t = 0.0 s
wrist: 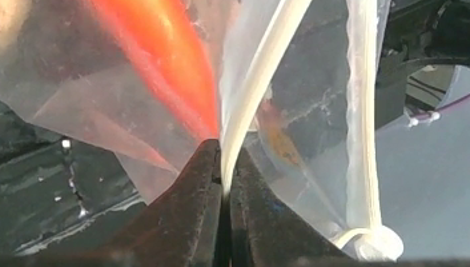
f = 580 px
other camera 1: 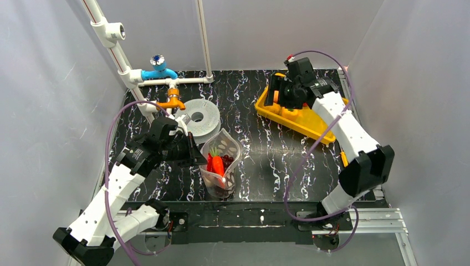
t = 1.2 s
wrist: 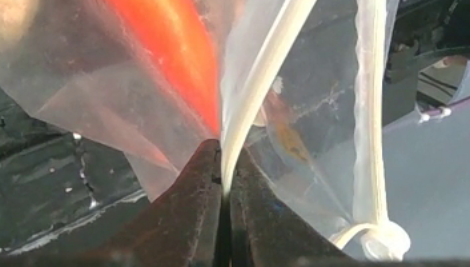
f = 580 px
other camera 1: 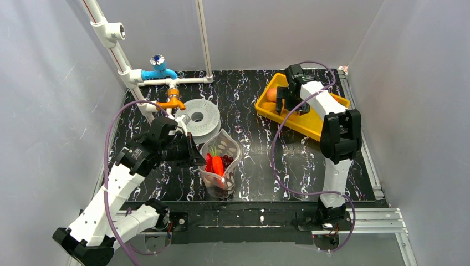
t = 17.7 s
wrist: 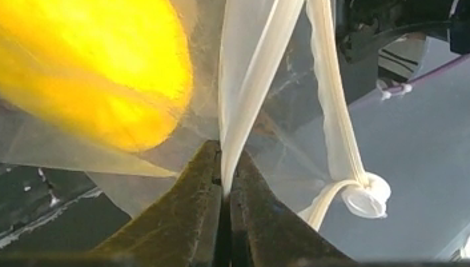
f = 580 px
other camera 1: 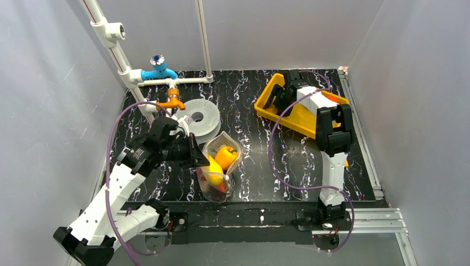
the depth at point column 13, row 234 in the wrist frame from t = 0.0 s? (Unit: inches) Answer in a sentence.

It's roughly 14.3in from the lens.

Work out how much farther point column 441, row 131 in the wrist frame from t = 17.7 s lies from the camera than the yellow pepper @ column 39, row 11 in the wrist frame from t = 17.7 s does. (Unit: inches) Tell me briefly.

About 23.0in.

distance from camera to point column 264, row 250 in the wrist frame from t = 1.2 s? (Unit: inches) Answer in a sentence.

I'd estimate 3.2in.

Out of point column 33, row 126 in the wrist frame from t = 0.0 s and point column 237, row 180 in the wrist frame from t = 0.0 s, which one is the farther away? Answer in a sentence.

My answer is point column 33, row 126 in the wrist frame from t = 0.0 s.

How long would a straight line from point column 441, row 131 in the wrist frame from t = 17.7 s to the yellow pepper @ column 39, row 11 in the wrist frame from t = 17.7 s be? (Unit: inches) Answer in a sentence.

The distance is about 26.4in.

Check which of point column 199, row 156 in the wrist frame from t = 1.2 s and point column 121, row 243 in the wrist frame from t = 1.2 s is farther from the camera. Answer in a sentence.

Point column 199, row 156 in the wrist frame from t = 1.2 s, it's more distant.

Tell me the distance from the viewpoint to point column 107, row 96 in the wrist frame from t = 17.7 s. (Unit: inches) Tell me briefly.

7.5in from the camera.

